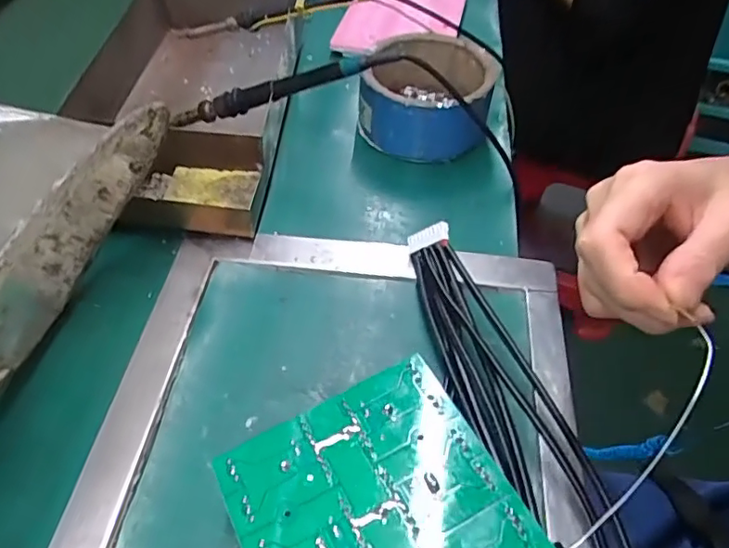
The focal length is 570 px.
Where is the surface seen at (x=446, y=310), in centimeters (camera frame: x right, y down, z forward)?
(5.7, 2.6, 39.8)

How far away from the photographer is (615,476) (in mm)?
498

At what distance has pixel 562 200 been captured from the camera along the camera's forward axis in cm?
167.0

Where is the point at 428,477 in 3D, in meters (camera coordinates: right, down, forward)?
(0.032, 0.103, 0.287)

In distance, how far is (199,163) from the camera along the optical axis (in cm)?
46.3

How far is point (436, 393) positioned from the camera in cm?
31.4

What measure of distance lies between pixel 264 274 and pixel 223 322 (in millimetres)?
55

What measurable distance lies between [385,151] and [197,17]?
0.32m

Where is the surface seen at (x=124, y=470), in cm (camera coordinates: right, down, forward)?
(-14.4, 11.8, 34.1)

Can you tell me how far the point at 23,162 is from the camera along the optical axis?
255 millimetres

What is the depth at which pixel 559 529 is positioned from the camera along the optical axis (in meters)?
0.33

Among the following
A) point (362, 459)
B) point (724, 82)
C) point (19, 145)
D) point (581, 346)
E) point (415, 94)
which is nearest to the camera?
point (19, 145)

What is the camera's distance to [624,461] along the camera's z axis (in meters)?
0.52

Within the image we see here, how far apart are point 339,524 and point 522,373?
0.16 meters

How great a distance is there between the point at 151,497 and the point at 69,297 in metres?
0.16

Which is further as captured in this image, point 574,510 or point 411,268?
point 411,268

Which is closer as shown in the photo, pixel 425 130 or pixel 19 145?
pixel 19 145

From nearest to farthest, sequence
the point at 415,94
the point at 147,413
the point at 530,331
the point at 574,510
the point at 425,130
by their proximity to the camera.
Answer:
the point at 574,510 → the point at 147,413 → the point at 530,331 → the point at 425,130 → the point at 415,94

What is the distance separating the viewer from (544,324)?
413mm

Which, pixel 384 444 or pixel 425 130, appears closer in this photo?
pixel 384 444

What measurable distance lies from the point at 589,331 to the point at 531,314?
0.99 m

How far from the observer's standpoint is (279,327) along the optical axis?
411 millimetres

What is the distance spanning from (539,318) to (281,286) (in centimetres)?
19.5
